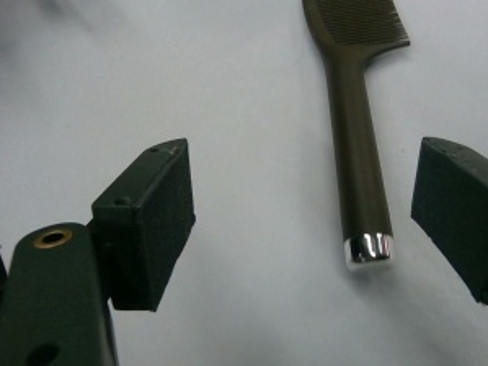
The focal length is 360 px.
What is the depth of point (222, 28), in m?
0.235
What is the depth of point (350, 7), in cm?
20.6
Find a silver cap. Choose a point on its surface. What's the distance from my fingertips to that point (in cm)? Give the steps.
Where the fingertips would meet: pixel (306, 190), depth ~ 11.2 cm
Silver cap: pixel (369, 247), depth ~ 13.0 cm
Ahead = object depth - fingertip depth = 13.0 - 11.2 = 1.8 cm
Right of the fingertips ~ 2.5 cm
Down from the fingertips ~ 2.2 cm
Straight-line distance = sqrt(ahead**2 + right**2 + down**2) = sqrt(1.8**2 + 2.5**2 + 2.2**2) = 3.8 cm
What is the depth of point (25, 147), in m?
0.235
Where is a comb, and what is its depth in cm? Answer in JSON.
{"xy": [354, 23], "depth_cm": 19.9}
